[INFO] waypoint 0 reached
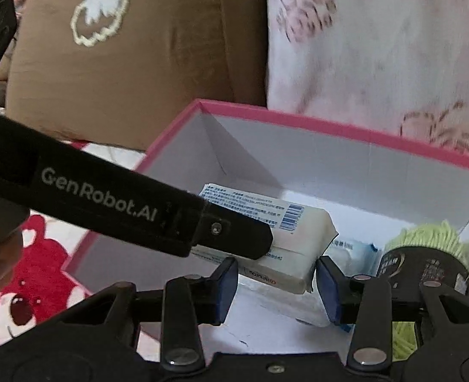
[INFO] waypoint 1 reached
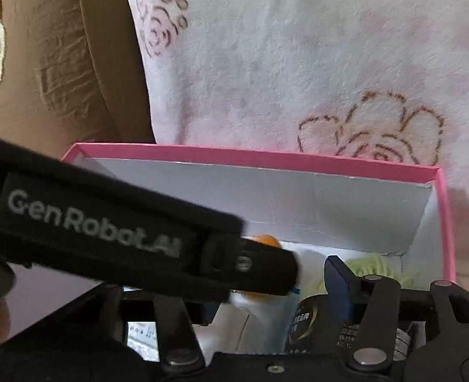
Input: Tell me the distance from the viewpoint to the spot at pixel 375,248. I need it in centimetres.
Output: roughly 21.2cm
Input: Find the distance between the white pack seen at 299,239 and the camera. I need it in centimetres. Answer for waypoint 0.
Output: roughly 12.2cm
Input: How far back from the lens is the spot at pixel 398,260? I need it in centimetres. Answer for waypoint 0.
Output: roughly 19.3cm
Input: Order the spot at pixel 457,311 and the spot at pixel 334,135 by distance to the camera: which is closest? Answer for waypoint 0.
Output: the spot at pixel 457,311
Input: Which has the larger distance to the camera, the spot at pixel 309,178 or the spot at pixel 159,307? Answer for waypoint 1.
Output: the spot at pixel 309,178
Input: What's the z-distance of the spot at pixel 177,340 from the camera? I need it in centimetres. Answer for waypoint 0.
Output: roughly 6.4cm
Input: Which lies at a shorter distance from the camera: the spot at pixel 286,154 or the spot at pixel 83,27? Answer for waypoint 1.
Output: the spot at pixel 286,154
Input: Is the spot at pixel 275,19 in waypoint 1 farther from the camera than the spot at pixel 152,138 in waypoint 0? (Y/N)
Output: N
